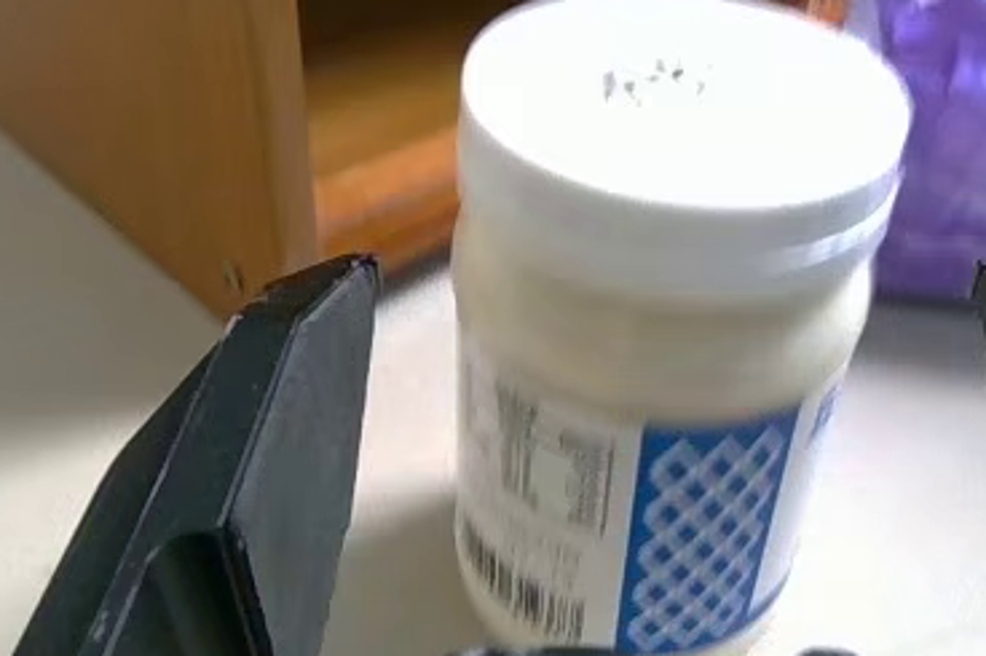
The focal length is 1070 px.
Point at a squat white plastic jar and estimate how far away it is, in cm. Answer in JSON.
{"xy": [681, 153], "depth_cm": 12.5}
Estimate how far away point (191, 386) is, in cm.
8.0
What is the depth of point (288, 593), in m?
0.079
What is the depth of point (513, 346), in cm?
13.4
